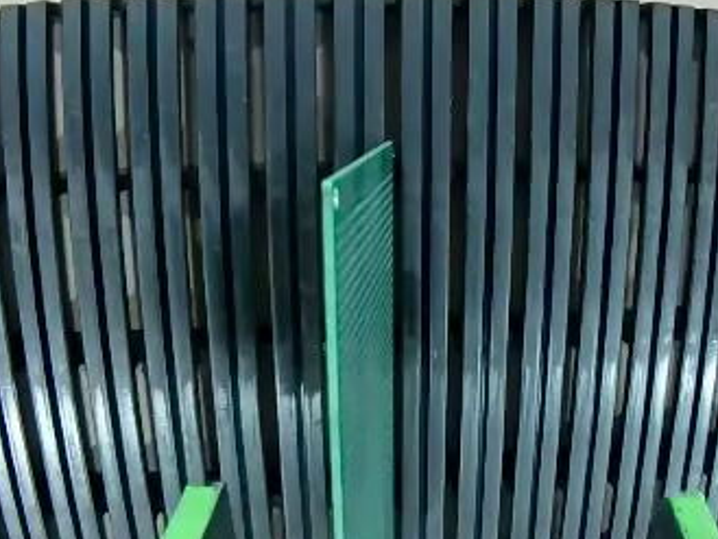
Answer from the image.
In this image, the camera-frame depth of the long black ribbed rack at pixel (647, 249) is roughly 19.3 centimeters.
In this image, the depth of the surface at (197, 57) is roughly 17.2 centimeters.
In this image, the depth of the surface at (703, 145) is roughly 18.8 centimeters.
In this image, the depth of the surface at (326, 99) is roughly 18.2 centimeters.
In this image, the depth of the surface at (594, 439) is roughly 20.6 centimeters.
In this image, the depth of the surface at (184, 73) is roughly 17.8 centimeters.
